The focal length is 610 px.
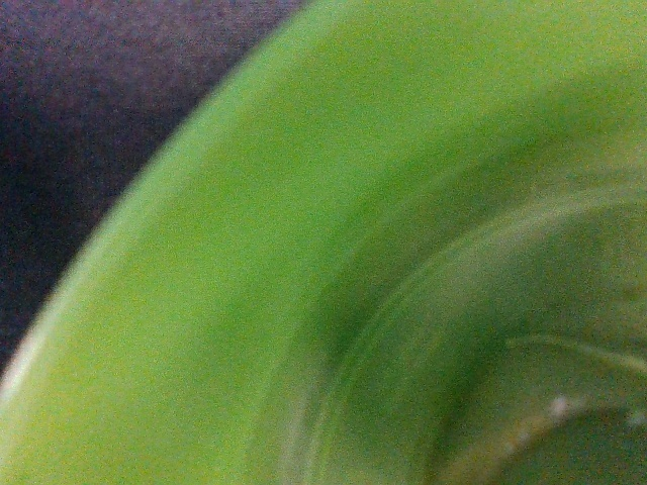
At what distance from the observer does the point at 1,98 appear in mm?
77

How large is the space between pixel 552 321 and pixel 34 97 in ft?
0.225

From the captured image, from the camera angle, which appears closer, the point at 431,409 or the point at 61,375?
the point at 61,375

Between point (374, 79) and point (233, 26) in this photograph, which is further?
point (233, 26)

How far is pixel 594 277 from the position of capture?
7.3cm

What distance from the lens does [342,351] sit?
74 millimetres

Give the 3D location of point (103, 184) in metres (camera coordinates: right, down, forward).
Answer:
(-0.028, -0.007, 0.077)

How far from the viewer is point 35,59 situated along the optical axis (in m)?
0.077

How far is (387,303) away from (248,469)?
0.025m

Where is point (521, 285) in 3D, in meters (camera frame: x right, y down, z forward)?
(0.023, 0.005, 0.074)

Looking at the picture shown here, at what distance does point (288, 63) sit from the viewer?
29mm

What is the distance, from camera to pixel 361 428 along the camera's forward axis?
7.5cm

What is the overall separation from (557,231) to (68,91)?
0.062 metres

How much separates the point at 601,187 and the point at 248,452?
0.051 metres

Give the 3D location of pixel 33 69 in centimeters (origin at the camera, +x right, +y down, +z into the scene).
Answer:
(-3.6, -2.2, 7.7)

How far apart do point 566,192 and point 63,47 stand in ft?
0.208

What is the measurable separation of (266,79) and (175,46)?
0.054 m

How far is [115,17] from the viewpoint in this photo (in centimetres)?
7.7

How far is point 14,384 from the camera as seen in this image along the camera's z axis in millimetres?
28

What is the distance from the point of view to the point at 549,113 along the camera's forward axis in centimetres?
6.2
